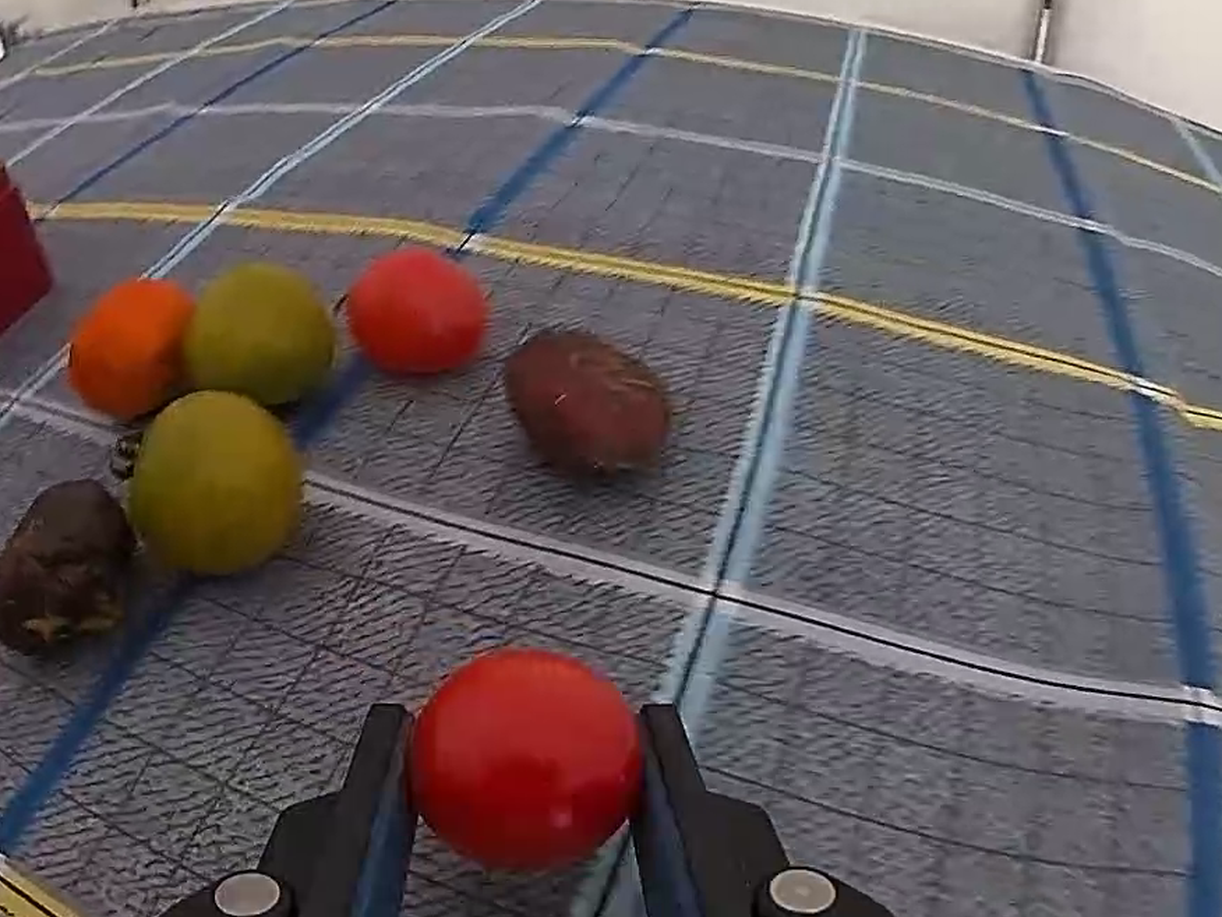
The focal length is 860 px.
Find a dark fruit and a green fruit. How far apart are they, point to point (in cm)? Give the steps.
Dark fruit: at (593, 411), depth ~ 17.0 cm
Green fruit: at (221, 473), depth ~ 15.6 cm
Difference in the image plane ~ 7.2 cm
Depth difference = 17.0 - 15.6 = 1.4 cm
Distance = sqrt(difference in the image plane**2 + depth difference**2) = sqrt(7.2**2 + 1.4**2) = 7.3 cm
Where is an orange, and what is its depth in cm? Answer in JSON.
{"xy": [127, 341], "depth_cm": 19.3}
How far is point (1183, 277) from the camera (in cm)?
23.9
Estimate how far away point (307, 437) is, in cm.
20.1
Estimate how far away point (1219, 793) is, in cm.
11.8
